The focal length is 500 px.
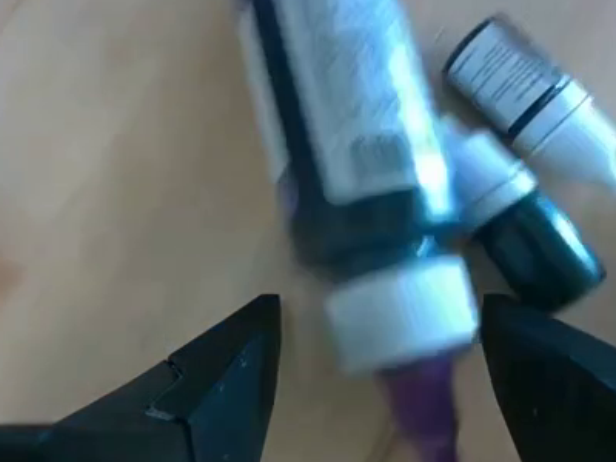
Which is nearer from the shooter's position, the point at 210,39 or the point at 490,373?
the point at 490,373

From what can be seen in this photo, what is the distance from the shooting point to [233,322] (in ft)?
0.29

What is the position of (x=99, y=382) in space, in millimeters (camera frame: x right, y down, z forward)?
(-44, 32, 109)

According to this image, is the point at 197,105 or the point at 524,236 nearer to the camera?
the point at 524,236

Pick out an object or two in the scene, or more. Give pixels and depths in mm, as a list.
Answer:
- collar (395,301): 81 mm

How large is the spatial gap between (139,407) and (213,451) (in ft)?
0.04

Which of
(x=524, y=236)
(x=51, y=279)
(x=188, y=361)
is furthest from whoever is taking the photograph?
(x=51, y=279)

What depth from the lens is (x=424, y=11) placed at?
128mm

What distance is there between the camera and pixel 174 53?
0.418 feet

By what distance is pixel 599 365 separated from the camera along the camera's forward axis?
0.07 metres

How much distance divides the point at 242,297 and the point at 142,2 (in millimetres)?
80

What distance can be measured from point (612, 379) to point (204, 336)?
0.06 meters

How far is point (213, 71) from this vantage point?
12.6cm

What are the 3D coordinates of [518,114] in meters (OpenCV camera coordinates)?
(0.045, -0.025, 0.104)

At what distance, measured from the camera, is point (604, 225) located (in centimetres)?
11.2

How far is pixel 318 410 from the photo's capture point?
0.348ft

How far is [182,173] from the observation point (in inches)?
4.72

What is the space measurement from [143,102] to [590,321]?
11.6cm
